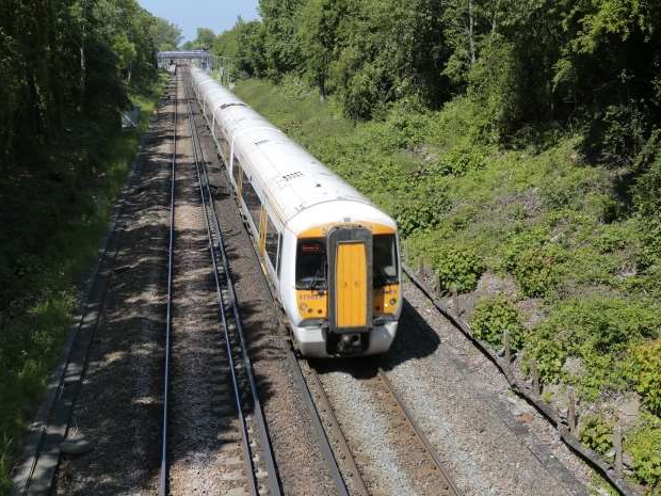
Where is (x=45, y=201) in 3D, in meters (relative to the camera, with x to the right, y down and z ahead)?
(-9.84, -1.62, 20.73)

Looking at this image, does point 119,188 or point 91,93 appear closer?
point 119,188

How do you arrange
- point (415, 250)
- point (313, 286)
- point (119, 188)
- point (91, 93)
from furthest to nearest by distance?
1. point (91, 93)
2. point (119, 188)
3. point (415, 250)
4. point (313, 286)

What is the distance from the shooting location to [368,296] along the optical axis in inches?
440

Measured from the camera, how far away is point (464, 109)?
2542 cm

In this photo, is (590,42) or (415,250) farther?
(415,250)

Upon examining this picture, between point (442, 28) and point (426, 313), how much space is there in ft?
56.8

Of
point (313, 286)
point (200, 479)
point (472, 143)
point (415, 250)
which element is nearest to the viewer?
point (200, 479)

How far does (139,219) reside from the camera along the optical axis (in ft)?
76.2

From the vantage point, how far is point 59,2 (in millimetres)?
27225

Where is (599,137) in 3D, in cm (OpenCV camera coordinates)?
(721, -297, 1645)

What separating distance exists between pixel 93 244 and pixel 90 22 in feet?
69.3

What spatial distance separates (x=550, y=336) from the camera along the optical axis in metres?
12.0

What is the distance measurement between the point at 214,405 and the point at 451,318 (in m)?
6.02

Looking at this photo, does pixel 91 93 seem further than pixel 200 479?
Yes

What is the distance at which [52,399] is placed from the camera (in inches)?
442

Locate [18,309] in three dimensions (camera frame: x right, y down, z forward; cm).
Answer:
(-736, 146, 1417)

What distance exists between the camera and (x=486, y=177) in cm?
2008

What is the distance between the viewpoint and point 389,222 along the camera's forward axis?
11.7 meters

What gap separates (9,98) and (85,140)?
12.1 metres

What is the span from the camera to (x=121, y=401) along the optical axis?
1110 cm

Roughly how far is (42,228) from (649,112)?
687 inches

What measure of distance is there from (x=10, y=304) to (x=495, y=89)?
16882 millimetres
